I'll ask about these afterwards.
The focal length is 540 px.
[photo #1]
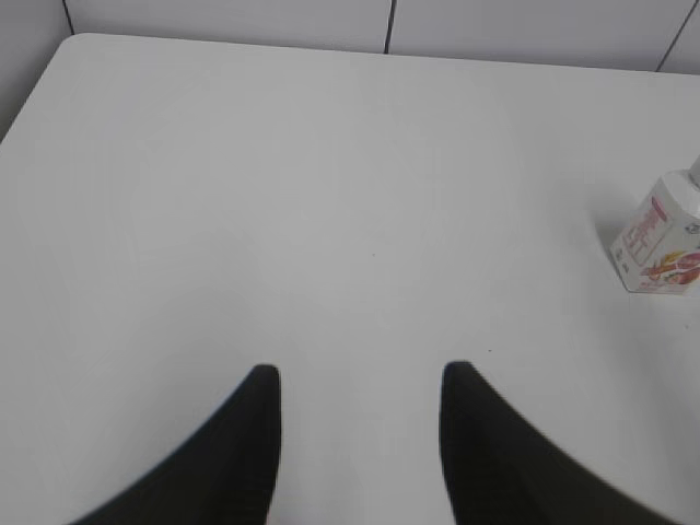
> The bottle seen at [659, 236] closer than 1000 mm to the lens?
Yes.
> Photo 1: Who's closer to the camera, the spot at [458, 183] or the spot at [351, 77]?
The spot at [458, 183].
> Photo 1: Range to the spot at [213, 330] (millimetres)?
395 mm.
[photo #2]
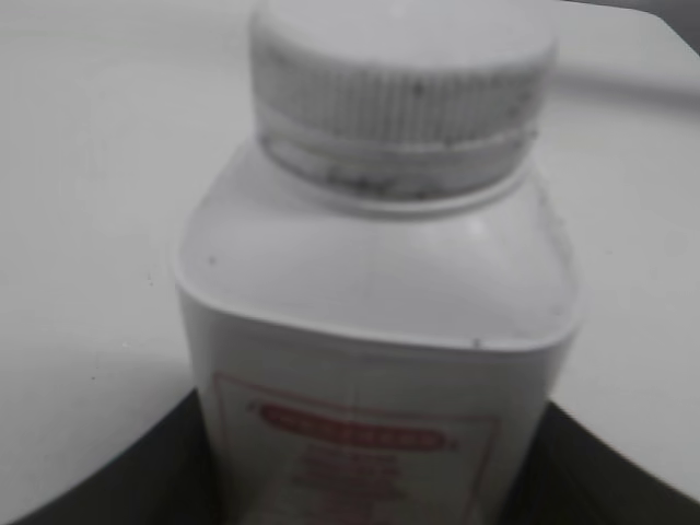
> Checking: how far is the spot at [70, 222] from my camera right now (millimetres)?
206 mm.
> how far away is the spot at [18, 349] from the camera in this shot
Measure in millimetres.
158 mm.
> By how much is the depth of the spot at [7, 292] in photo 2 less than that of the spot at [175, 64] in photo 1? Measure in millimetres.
456 mm.
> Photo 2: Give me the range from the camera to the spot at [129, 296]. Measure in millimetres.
179 mm.
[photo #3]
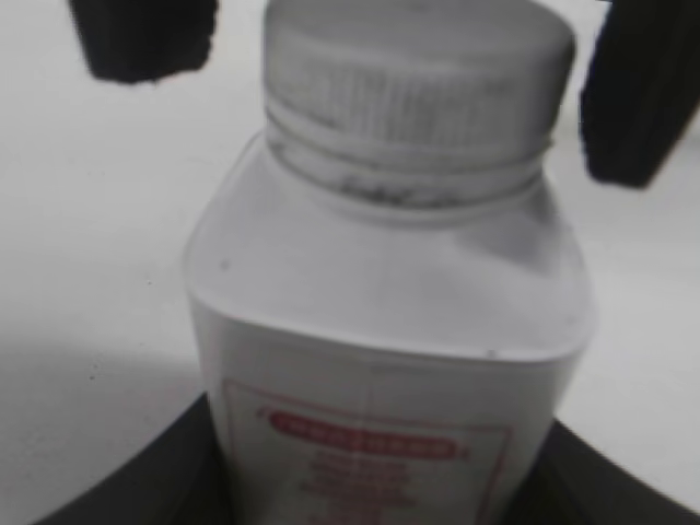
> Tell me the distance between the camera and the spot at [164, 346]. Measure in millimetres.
164 mm.
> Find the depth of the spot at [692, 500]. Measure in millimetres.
137 mm.
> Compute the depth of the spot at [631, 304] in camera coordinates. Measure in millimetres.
192 mm.
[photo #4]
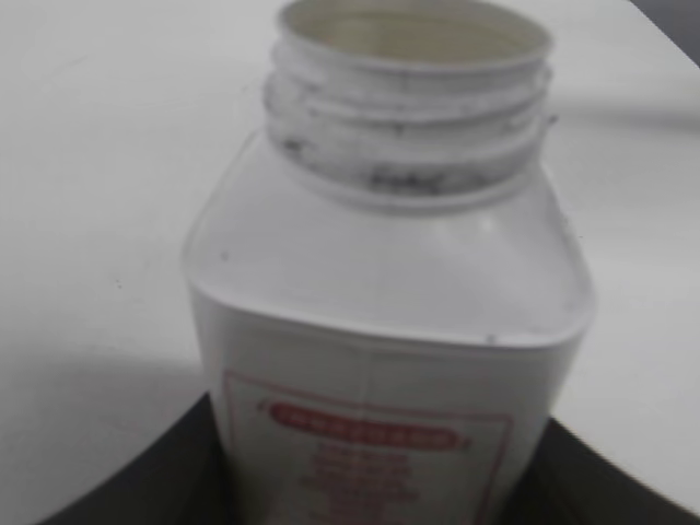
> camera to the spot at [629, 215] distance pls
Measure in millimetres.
230 mm.
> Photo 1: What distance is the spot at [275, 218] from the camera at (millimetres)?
476 mm.
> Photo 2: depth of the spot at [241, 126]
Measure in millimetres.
275 mm.
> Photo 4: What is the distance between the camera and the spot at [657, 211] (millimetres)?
234 mm.
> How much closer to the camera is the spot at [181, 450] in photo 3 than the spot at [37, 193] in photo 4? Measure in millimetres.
138 mm.
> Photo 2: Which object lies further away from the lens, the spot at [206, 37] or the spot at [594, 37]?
The spot at [594, 37].
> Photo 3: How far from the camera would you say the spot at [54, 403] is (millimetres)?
146 mm.
